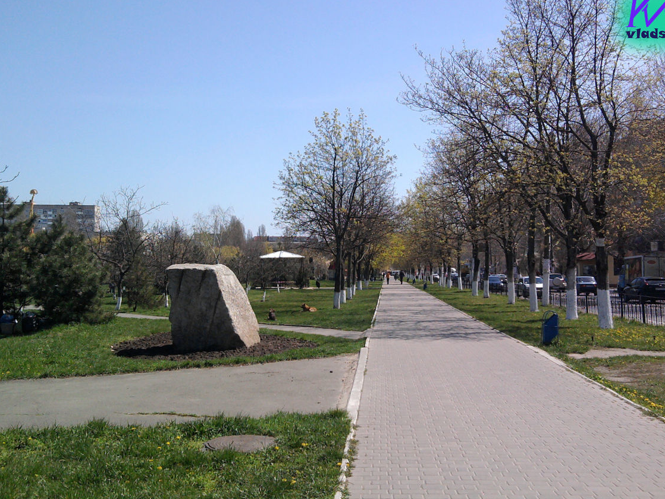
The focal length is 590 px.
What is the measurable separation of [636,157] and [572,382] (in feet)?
50.1

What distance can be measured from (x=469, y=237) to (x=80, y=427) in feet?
97.6

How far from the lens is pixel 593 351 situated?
13.5m

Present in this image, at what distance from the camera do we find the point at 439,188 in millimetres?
36352

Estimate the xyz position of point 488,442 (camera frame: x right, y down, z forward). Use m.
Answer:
(1.67, 2.06, 6.30)

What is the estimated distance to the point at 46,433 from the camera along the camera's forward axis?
21.1 feet

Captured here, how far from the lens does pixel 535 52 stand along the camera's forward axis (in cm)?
2135

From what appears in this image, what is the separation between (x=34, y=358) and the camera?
11.8 meters

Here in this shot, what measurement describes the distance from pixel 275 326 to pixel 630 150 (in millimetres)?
15960

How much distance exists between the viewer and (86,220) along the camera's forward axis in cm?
3436

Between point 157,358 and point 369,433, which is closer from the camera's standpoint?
point 369,433

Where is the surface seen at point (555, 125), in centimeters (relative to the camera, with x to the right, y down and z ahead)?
(791, -441, 2096)

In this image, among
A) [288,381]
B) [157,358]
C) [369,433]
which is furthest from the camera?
[157,358]

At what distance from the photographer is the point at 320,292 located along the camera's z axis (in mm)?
48242

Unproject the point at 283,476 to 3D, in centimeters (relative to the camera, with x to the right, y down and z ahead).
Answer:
(-42, 196, 512)

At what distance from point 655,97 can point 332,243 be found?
21.0 m

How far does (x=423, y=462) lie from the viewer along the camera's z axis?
18.6 ft

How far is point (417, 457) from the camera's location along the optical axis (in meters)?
5.81

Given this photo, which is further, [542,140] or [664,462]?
[542,140]

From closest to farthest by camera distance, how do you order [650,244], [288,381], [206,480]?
1. [206,480]
2. [288,381]
3. [650,244]

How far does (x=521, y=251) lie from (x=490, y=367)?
5884cm

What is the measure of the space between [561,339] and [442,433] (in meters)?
9.80

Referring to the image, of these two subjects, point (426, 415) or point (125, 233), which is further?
point (125, 233)
